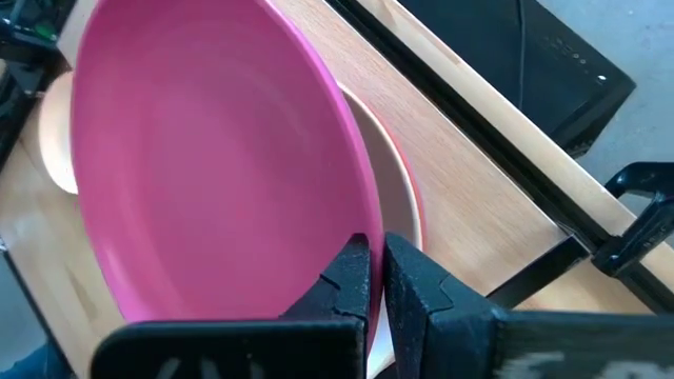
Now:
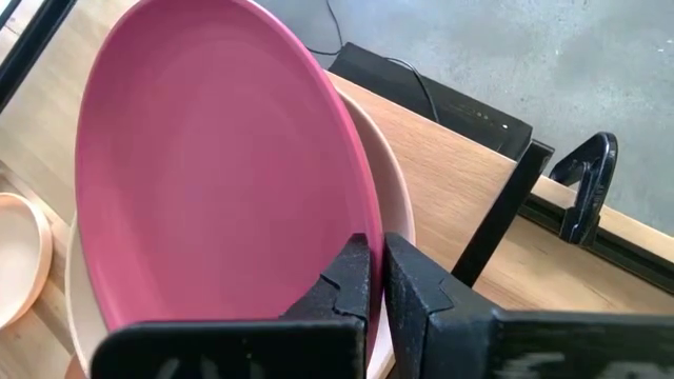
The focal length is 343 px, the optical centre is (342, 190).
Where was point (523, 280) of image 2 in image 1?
hidden
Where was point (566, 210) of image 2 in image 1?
[611, 236]
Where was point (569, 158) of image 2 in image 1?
[646, 167]
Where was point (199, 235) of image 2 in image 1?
[235, 220]
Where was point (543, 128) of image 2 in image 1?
[658, 71]
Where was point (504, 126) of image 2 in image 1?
[601, 78]
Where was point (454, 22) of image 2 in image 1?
out of view
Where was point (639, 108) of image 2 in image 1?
out of view
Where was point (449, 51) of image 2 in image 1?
out of view
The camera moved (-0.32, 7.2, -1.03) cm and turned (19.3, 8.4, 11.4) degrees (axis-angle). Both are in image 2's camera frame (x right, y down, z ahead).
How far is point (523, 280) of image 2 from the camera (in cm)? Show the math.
In image 1: hidden, so can't triangulate
Depth ≈ 30.2 cm
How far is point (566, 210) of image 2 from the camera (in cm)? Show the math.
In image 1: (611, 236)
Lens distortion: small
Without the rotation = (611, 236) rotated by (-19.3, -8.4, -11.4) degrees = (569, 301)
Parallax in y = 301 − 210 = 91 px
Pixels from centre = 301 − 190 = 111 px
Depth = (focal length × move down − pixels from centre × move ahead) ÷ parallax = (343 × 7.2 − 111 × (-1.03)) ÷ 91 = (2469.6 − (-114.33)) ÷ 91 = 2583.93 ÷ 91 = 28.4 cm
